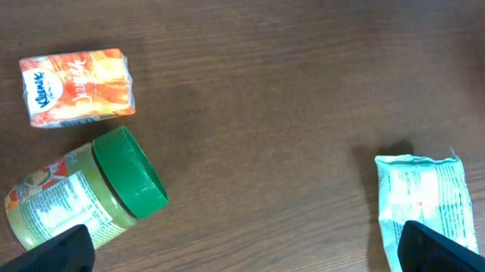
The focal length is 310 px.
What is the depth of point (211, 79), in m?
0.284
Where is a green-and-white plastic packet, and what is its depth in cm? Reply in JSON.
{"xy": [425, 197], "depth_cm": 26.3}
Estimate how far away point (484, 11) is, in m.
0.351
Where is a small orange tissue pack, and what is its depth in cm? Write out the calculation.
Location: (78, 82)
Edge pixels: (24, 95), (131, 81)
Size in the image = sqrt((131 - 24)**2 + (95 - 81)**2) = 108 px
Actual size ~ 7.9 cm
Distance from the camera = focal length * actual size / size in the image = 310 * 7.9 / 108 = 22.7 cm
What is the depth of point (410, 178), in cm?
26.4
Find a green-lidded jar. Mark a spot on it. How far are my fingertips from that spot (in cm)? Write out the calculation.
Where the fingertips would meet: at (245, 240), depth ~ 9.5 cm
Green-lidded jar: at (97, 189), depth ~ 19.0 cm
Forward = object depth - fingertip depth = 19.0 - 9.5 = 9.5 cm
Right of the fingertips ~ -9.2 cm
Down from the fingertips ~ 0.2 cm
Distance = sqrt(forward**2 + right**2 + down**2) = sqrt(9.5**2 + (-9.2)**2 + 0.2**2) = 13.2 cm
